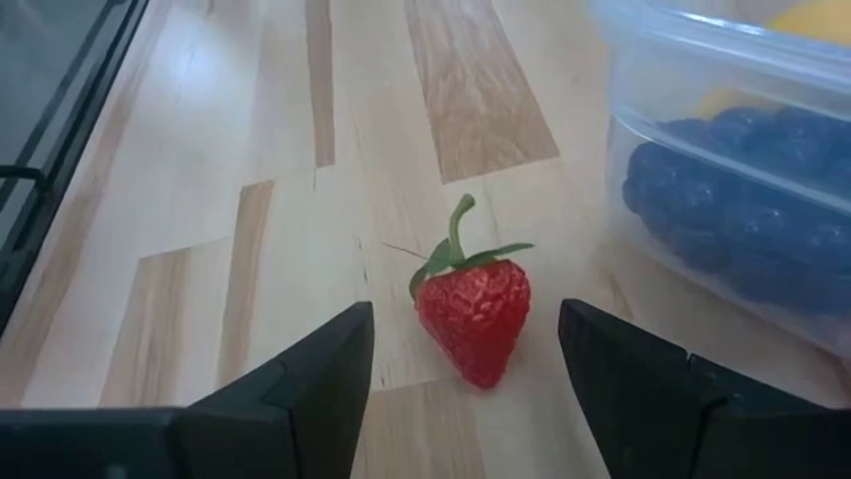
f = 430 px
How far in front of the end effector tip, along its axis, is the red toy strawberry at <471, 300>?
5 millimetres.
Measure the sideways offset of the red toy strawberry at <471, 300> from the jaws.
Right 1 millimetre.
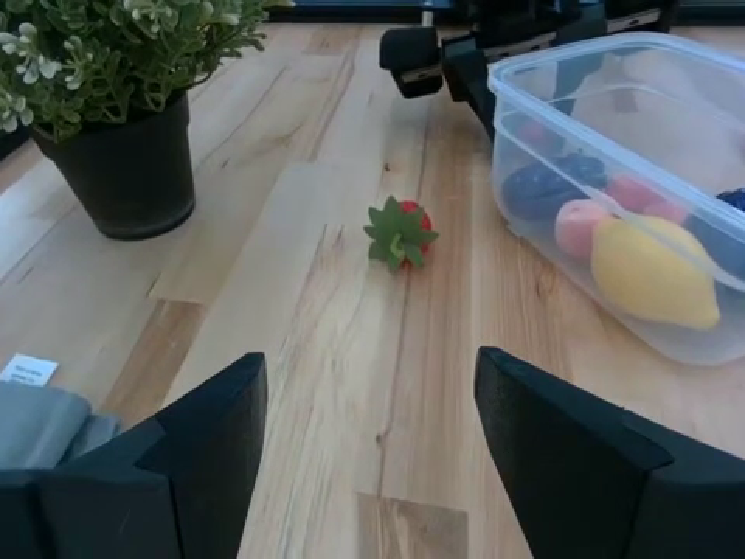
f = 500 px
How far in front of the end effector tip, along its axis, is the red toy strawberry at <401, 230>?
161 millimetres.
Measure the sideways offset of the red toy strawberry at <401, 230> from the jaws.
Right 31 millimetres.
